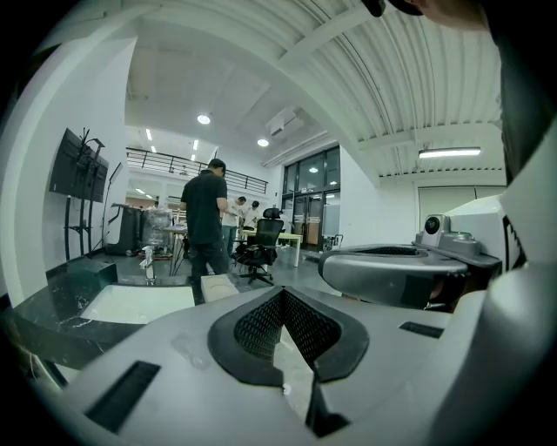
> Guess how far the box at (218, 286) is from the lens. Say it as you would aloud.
forty-seven centimetres
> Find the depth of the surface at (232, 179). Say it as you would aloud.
five hundred ninety-seven centimetres
